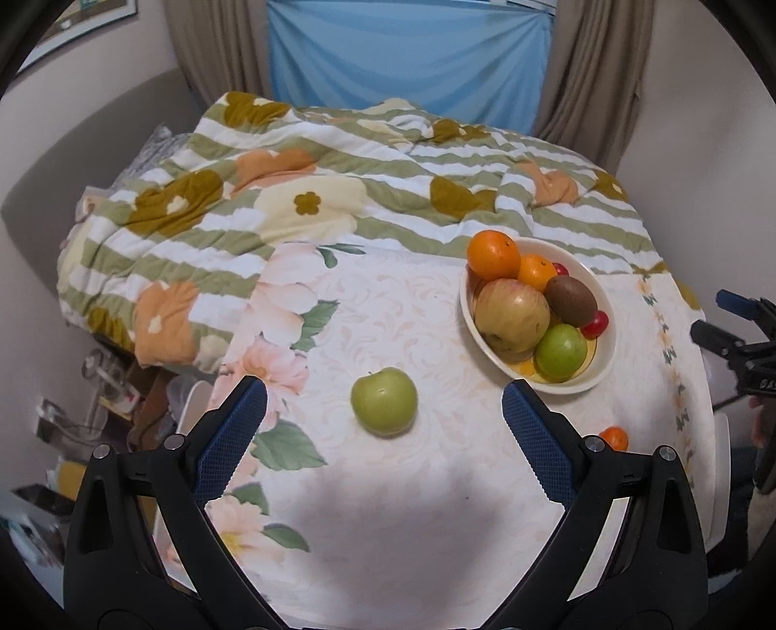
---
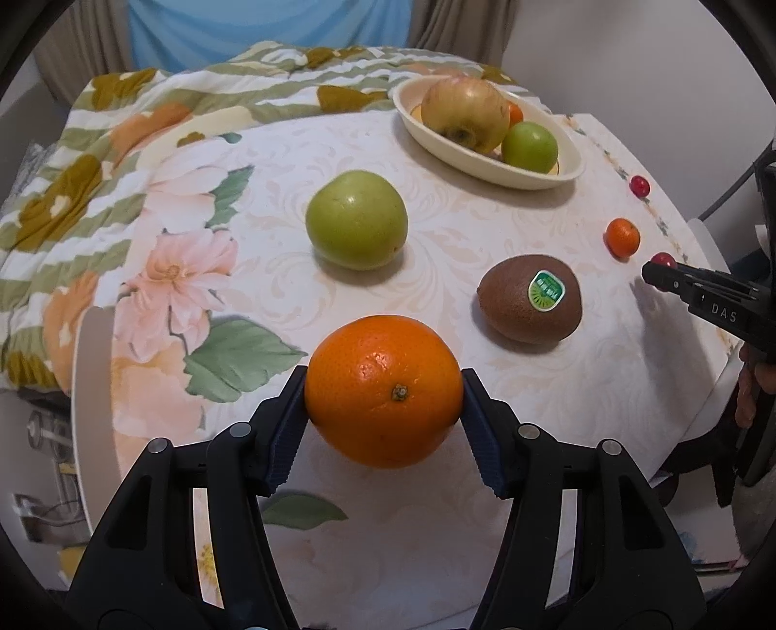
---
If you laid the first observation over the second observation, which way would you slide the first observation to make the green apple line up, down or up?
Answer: up
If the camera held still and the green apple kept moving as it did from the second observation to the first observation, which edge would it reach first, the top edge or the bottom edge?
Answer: the bottom edge
